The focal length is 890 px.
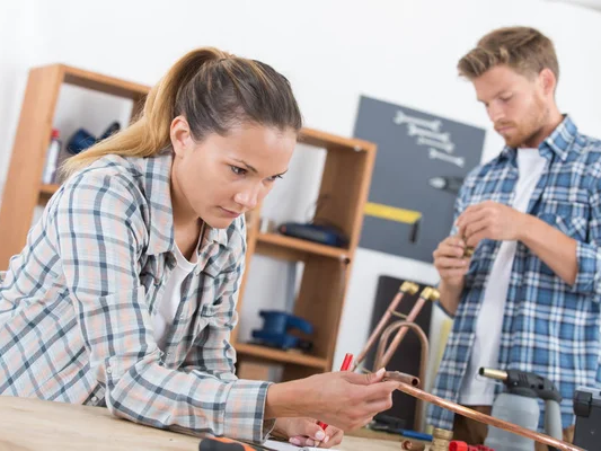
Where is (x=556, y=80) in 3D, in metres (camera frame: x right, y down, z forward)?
(0.84, -0.47, 2.91)

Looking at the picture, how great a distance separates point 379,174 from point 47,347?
3.15 meters

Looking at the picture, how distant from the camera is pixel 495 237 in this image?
2.51 m

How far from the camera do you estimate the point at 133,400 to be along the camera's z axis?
1.42 meters

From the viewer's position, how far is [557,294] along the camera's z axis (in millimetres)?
2676

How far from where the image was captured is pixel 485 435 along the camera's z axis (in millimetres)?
2587

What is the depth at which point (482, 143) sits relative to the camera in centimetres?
477

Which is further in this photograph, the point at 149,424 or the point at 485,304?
the point at 485,304

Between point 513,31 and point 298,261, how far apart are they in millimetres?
1890

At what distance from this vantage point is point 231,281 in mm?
1914

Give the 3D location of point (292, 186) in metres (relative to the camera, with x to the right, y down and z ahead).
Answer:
(-0.04, -0.19, 4.47)

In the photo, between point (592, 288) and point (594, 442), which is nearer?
point (594, 442)

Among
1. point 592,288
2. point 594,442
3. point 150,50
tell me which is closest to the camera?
point 594,442

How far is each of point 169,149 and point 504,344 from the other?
4.56 feet

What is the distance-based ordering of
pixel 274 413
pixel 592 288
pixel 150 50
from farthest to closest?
1. pixel 150 50
2. pixel 592 288
3. pixel 274 413

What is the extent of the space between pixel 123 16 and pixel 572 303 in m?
2.53

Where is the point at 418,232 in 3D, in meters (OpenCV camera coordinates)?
(0.62, 0.04, 4.65)

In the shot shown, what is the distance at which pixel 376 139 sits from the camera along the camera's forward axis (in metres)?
4.57

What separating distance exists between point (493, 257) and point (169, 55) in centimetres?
213

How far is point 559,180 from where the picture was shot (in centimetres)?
273

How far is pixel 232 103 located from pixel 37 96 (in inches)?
94.7

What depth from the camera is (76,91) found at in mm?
4084
